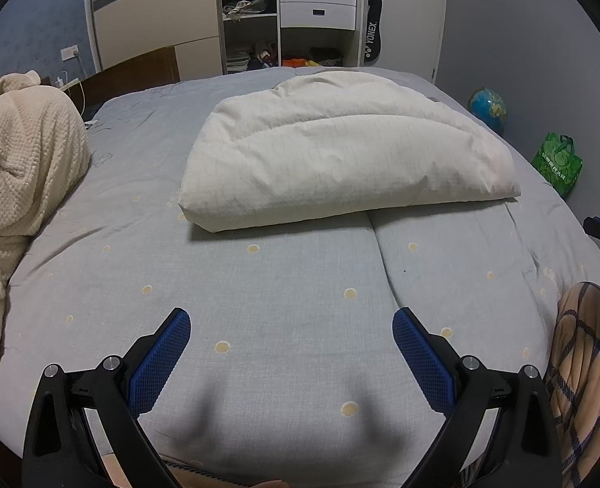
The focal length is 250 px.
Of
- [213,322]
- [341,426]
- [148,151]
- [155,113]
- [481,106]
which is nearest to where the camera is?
[341,426]

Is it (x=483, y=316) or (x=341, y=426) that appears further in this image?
(x=483, y=316)

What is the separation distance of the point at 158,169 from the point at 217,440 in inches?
17.28

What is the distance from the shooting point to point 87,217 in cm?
31.3

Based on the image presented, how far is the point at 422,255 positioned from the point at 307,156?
0.175 metres

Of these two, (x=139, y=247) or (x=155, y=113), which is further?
(x=155, y=113)

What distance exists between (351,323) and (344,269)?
62 mm

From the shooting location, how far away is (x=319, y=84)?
12.82 inches

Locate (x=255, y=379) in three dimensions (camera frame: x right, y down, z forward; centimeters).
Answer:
(-3.4, 10.5, 17.0)

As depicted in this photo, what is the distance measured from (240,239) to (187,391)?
0.173 meters

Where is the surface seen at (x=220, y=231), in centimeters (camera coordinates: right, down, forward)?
(-9.4, -1.4, 28.4)

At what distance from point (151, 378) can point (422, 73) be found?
8.997 feet

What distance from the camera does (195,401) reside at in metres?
0.150

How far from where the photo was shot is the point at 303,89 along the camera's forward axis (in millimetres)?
320

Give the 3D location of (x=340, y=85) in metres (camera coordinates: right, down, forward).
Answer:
(0.065, -0.244, 0.324)

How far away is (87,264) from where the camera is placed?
24.8 centimetres

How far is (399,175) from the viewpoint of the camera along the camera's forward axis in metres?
0.263

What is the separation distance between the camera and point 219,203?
9.61 inches

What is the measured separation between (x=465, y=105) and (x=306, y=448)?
245.2 cm

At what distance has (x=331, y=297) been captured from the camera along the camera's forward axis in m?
0.232

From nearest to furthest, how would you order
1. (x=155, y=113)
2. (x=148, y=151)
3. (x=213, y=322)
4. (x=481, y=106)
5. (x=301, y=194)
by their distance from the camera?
(x=213, y=322), (x=301, y=194), (x=148, y=151), (x=155, y=113), (x=481, y=106)

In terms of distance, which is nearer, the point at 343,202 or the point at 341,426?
the point at 341,426

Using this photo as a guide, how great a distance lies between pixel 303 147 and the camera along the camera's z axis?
0.260 m
